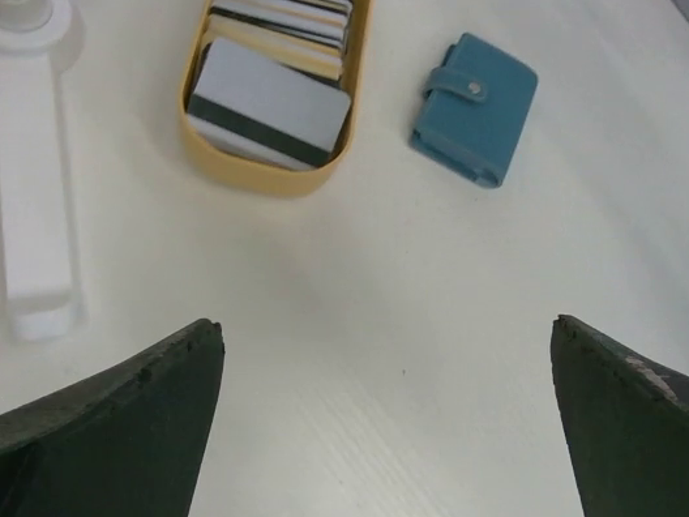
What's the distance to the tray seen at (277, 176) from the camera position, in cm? Its depth is about 32.5 cm.
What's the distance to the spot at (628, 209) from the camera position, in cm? Its depth is about 44.2 cm.
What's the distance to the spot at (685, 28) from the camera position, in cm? Its depth is about 53.9 cm.
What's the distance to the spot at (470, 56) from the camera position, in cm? Its depth is about 41.6 cm.
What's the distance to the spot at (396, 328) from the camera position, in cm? Its depth is about 35.6 cm.
